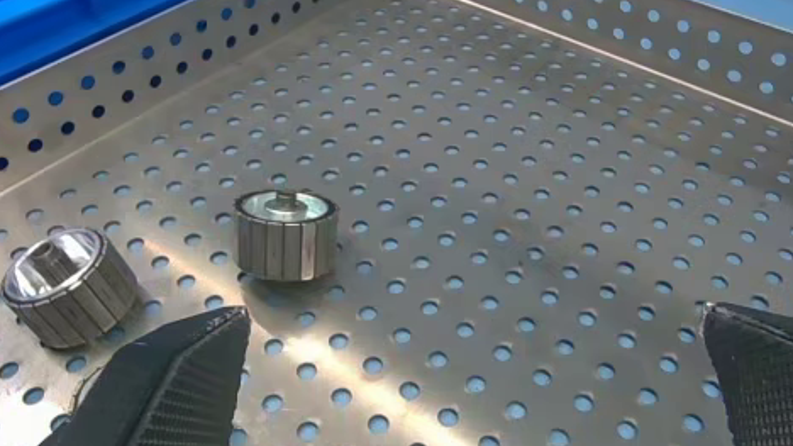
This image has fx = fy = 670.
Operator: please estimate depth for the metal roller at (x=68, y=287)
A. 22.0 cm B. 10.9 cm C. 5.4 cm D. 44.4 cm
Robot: A
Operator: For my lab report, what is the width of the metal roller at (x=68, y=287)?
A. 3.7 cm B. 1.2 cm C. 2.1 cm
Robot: A
